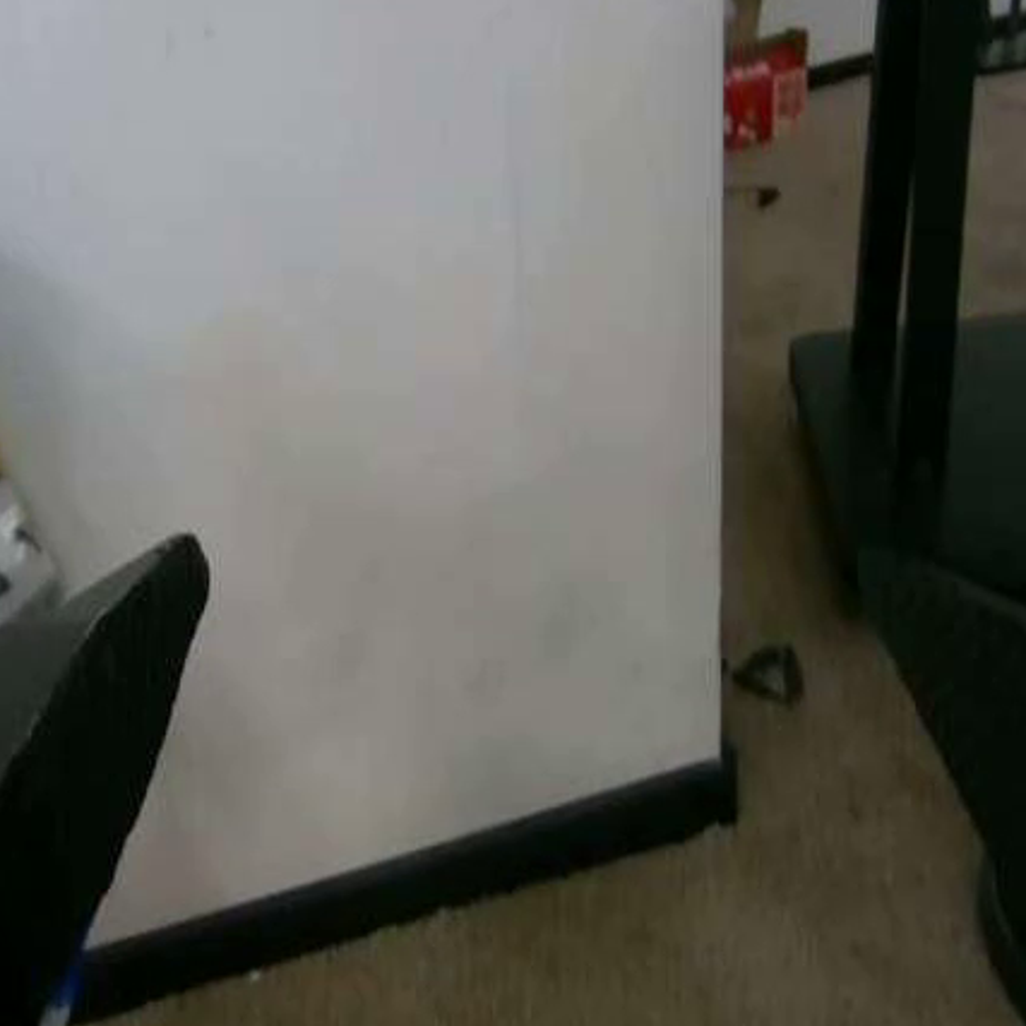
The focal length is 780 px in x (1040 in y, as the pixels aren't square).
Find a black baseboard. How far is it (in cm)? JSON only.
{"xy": [654, 813], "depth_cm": 58.5}
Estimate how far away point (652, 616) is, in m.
0.514
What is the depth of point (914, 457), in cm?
73.0
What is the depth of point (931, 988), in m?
0.526
